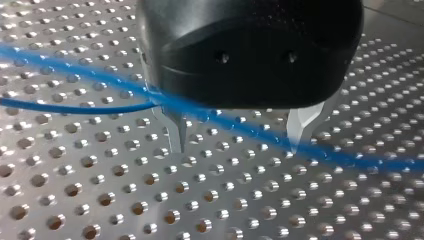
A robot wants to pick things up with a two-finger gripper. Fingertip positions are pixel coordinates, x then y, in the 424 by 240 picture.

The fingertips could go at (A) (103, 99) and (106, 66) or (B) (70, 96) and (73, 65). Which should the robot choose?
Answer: B

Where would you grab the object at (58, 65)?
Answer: [[50, 104], [64, 57]]

